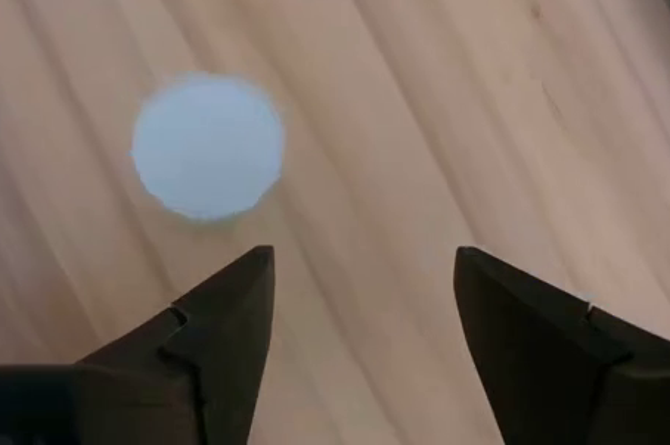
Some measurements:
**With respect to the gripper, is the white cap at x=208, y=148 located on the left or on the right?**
left

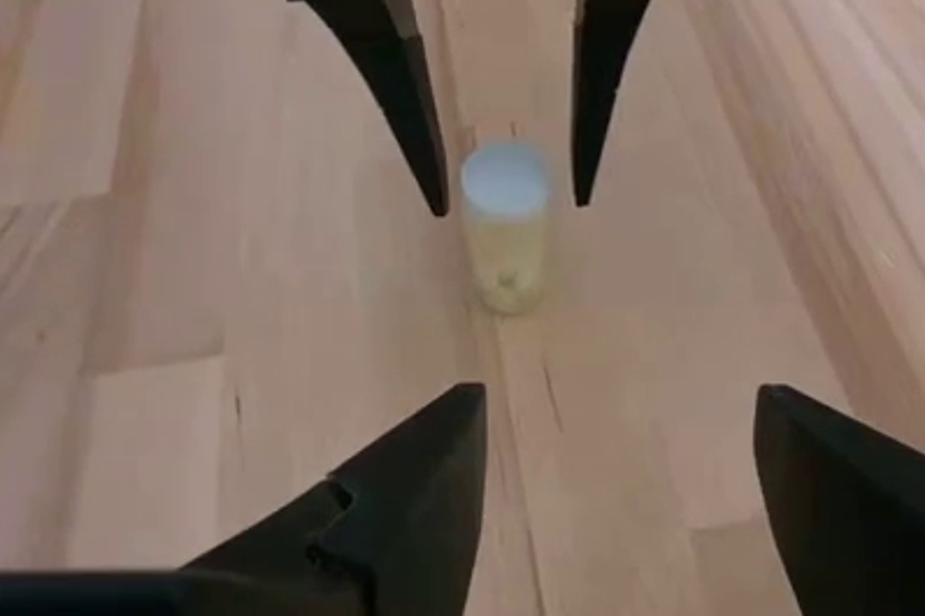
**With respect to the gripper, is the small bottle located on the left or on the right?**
left

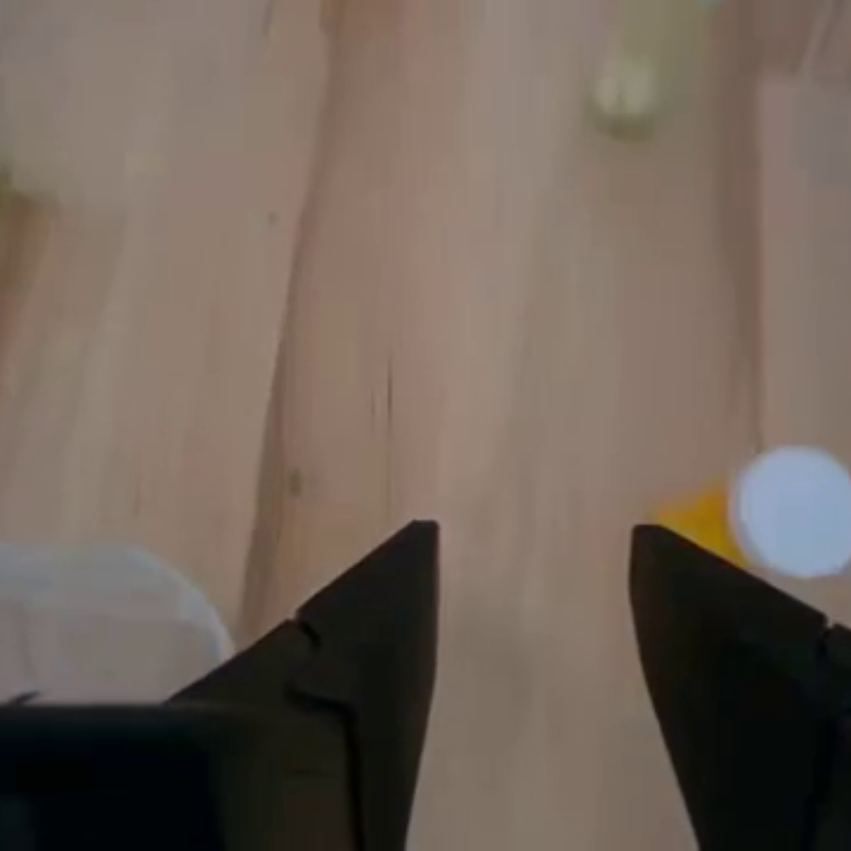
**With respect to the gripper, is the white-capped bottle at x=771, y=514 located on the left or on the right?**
right

